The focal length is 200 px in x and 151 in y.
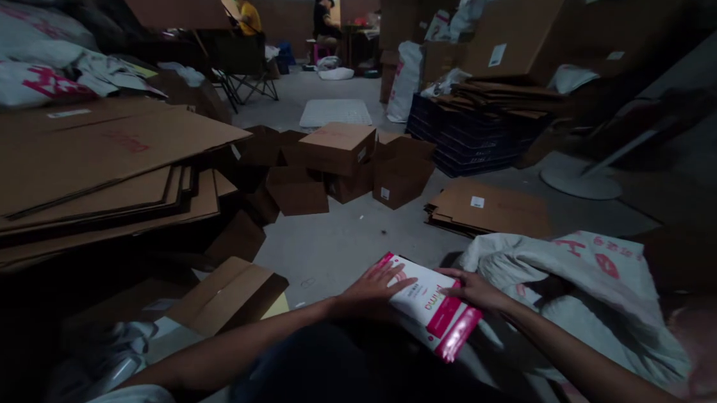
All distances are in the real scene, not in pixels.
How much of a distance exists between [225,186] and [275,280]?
399mm

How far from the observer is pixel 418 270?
475 millimetres

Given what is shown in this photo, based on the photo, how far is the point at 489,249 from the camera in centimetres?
52.5

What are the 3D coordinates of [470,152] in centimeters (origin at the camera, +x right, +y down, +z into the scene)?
(61.7, -35.6, 110.8)

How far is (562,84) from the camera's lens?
4.093ft

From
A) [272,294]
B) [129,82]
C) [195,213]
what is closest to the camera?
[195,213]

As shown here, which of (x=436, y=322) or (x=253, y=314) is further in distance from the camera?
(x=253, y=314)

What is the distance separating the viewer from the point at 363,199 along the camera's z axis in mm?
1070

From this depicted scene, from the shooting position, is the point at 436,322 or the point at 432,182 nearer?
the point at 436,322

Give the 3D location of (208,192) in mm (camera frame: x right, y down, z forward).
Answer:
(-405, -32, 551)

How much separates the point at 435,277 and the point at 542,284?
346mm

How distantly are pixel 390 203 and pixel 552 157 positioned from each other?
4.245ft

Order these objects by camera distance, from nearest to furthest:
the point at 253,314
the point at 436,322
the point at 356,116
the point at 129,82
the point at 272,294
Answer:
the point at 436,322, the point at 253,314, the point at 272,294, the point at 129,82, the point at 356,116

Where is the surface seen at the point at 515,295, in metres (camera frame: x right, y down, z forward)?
(0.383, 0.304, 0.463)

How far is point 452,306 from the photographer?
395mm

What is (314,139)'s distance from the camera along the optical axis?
28.75 inches

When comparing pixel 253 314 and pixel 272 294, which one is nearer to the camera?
pixel 253 314

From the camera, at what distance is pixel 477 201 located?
88.2 cm

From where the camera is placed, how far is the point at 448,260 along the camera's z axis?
769mm

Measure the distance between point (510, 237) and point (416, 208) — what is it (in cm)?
50.2

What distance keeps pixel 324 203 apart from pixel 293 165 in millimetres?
271

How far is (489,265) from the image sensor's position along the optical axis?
458mm

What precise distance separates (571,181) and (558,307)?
1158 mm
